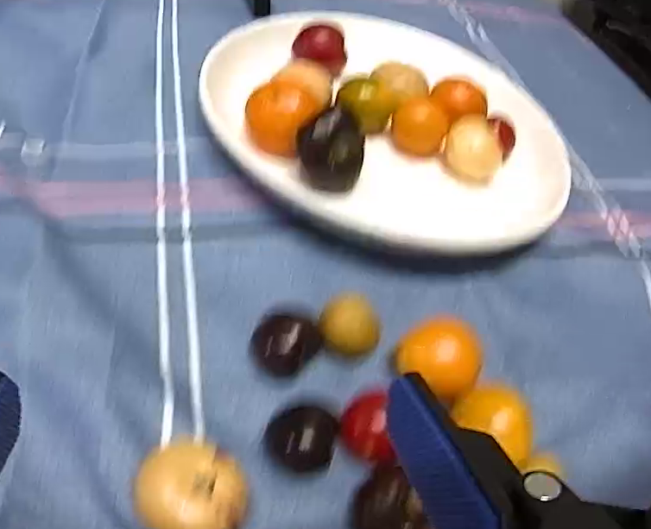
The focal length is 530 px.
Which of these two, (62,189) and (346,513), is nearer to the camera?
(346,513)

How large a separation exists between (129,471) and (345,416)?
86 millimetres

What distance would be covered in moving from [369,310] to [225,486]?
105 mm

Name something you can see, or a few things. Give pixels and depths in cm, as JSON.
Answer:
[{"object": "pale round fruit", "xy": [192, 491], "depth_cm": 16.2}]

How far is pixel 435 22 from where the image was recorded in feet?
1.627

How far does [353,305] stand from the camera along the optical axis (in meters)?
0.238

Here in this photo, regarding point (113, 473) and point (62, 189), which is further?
point (62, 189)

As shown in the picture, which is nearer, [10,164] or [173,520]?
[173,520]

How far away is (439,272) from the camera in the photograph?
288 mm

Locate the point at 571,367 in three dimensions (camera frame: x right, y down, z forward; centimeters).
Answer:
(13.6, 5.6, 26.4)

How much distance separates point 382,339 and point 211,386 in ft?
0.277

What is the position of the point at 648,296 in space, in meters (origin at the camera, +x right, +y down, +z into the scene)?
(0.223, 0.024, 0.312)

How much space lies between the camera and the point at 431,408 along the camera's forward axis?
106 mm

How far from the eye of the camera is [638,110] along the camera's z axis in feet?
1.594

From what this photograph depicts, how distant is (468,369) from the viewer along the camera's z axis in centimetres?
22.3

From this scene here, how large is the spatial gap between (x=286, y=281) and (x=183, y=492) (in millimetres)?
126

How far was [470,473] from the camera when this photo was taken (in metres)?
0.085

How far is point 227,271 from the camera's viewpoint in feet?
0.852
